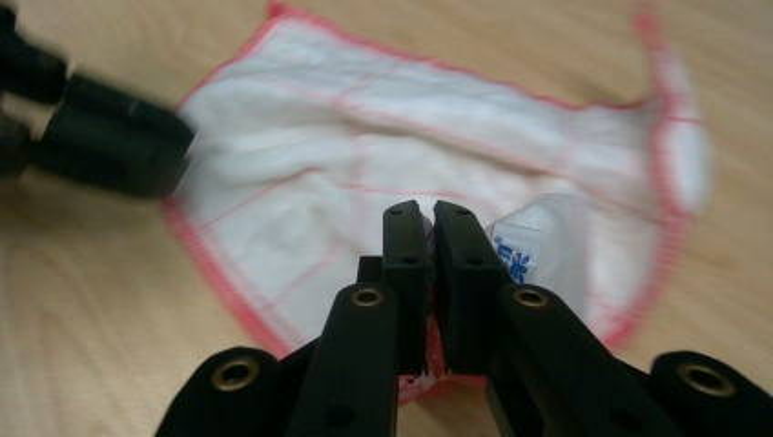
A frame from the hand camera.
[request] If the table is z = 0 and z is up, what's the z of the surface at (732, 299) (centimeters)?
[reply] The surface at (732, 299) is 0.0 cm above the table.
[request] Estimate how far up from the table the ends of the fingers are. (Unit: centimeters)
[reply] The fingertips are 5.2 cm off the table.
